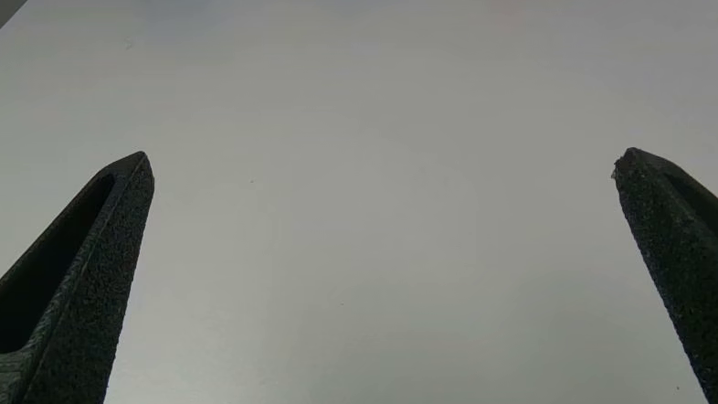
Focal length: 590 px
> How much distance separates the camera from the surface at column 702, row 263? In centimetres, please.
9.2 cm
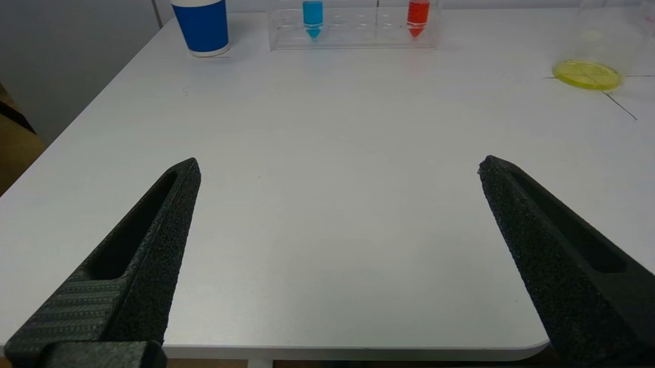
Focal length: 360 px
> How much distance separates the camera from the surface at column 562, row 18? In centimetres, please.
60.3 cm
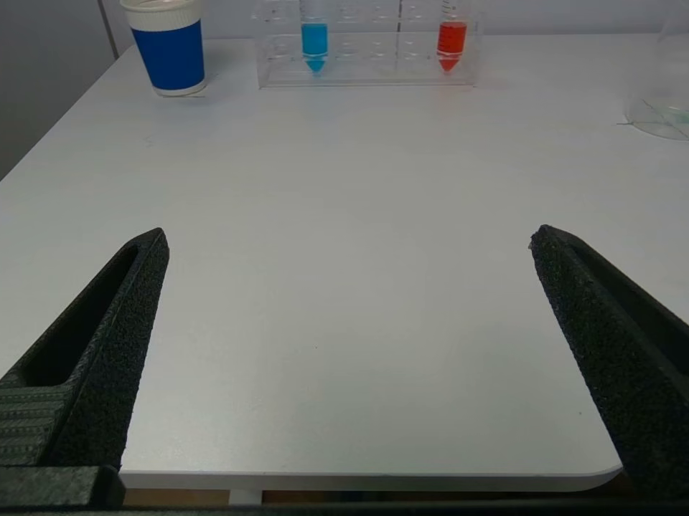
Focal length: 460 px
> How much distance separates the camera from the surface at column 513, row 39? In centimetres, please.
63.4 cm
